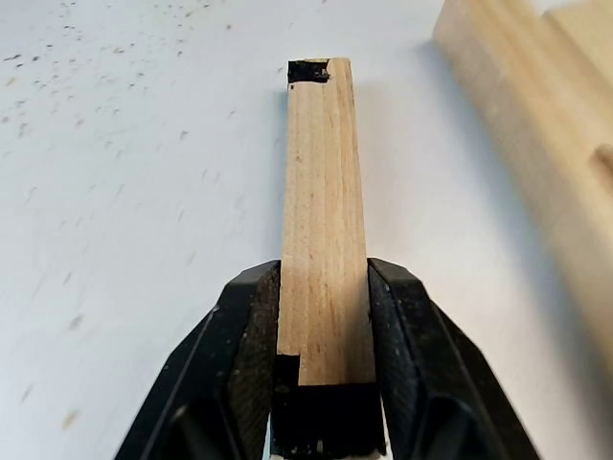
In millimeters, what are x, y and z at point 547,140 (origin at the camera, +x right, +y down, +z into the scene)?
(87, -40, 107)

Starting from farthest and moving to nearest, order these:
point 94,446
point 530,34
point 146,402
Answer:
point 530,34
point 94,446
point 146,402

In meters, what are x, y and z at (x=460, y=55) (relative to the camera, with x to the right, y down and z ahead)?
(0.072, -0.096, 0.144)

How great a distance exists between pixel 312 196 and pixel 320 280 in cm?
3.0

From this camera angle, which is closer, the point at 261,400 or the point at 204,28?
the point at 261,400

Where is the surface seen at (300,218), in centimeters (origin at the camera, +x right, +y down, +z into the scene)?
(-0.5, -1.0, 9.9)

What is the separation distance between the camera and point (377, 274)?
0.269ft

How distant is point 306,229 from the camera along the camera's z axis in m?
0.097

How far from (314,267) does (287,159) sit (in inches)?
1.68

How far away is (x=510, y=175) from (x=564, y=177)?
2.4cm

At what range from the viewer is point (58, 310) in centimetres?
10.2

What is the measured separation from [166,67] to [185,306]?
0.127 meters

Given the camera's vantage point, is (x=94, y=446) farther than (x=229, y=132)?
No

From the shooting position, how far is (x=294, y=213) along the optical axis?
100 millimetres

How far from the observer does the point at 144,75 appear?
0.487 feet

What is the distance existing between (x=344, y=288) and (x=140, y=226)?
8.5 centimetres

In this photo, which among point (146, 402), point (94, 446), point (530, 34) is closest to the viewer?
point (146, 402)

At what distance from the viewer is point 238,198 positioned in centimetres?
12.1

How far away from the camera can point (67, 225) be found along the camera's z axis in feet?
0.377

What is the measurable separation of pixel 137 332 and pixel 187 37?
15.6cm

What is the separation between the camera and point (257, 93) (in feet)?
0.476

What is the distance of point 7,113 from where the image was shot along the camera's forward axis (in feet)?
0.447

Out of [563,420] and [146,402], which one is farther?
[563,420]
